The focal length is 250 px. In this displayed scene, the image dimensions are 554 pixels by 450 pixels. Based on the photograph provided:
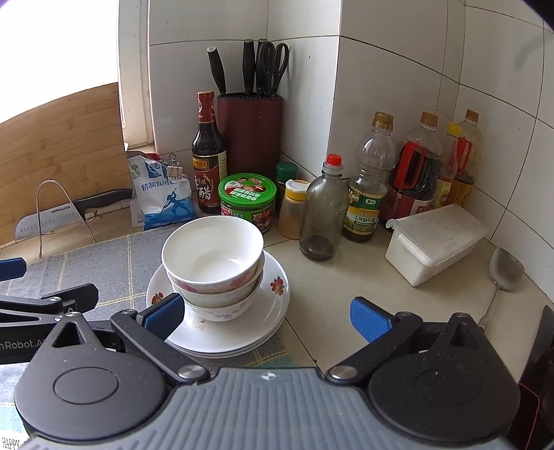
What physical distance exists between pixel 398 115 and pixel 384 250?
0.263 m

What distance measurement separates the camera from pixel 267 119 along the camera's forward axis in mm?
461

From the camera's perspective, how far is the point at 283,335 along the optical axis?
31.6 cm

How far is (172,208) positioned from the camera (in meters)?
0.476

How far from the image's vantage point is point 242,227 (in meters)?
0.304

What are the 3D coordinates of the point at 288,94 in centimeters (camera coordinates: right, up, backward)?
(4.1, 27.8, -45.0)

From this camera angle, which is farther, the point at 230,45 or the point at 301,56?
the point at 230,45

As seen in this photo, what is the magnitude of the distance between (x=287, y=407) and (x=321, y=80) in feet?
1.411

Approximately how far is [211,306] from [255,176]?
0.303 metres

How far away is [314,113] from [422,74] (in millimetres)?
268

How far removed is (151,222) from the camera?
1.550 ft

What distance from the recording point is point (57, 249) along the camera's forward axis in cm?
41.1

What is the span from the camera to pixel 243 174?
0.495 m

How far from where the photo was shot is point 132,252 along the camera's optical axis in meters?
0.424

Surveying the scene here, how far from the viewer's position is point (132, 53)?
42.3 centimetres

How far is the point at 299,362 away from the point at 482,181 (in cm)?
62.6

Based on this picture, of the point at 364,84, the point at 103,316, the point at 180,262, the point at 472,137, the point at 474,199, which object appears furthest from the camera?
the point at 474,199

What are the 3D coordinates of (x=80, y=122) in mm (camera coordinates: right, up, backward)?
(-370, 227, -373)

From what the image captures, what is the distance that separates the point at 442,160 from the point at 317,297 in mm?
386

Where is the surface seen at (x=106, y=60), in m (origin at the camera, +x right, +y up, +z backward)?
(-0.423, 0.462, -0.456)

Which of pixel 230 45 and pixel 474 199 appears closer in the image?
pixel 230 45

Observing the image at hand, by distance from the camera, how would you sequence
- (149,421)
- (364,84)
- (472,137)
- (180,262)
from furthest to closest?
(472,137) → (364,84) → (180,262) → (149,421)
